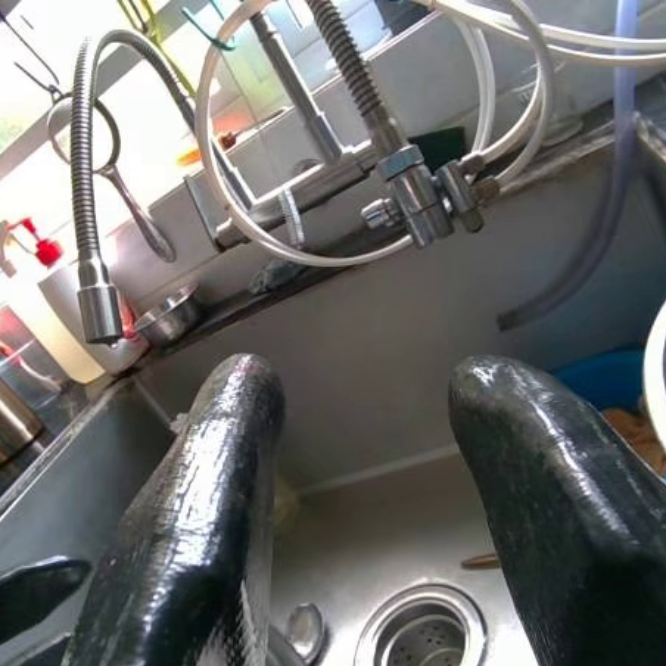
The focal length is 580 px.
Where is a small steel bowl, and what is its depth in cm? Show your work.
Location: (174, 317)
Edge pixels: (146, 336), (197, 301)
Size in the image = √((197 - 146)² + (336 - 301)²) = 62 px
True size ≈ 6.8 cm
Distance = focal length × true size / size in the image = 580 × 6.8 / 62 = 63.6 cm
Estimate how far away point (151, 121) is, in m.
0.648
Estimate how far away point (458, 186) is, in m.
0.307
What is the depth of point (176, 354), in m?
0.614
